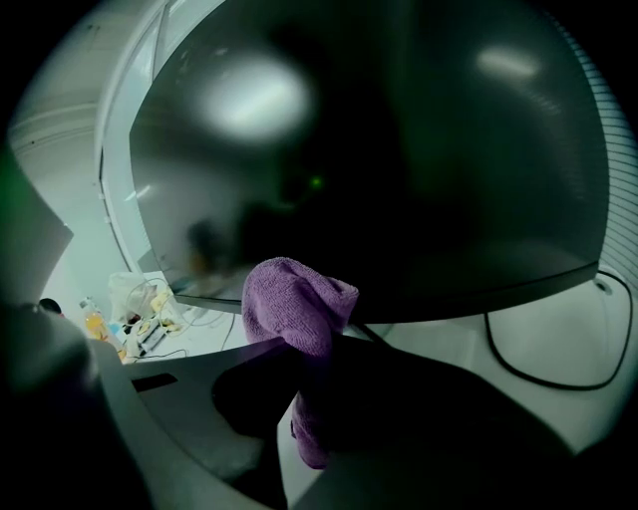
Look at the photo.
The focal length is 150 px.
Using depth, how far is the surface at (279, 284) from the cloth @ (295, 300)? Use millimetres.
16 mm
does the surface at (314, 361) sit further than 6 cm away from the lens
yes
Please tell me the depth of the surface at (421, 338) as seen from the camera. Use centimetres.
16.6 cm
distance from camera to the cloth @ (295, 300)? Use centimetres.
9.0 cm
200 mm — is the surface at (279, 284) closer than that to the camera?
yes
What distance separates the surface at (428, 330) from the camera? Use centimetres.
17.1 cm
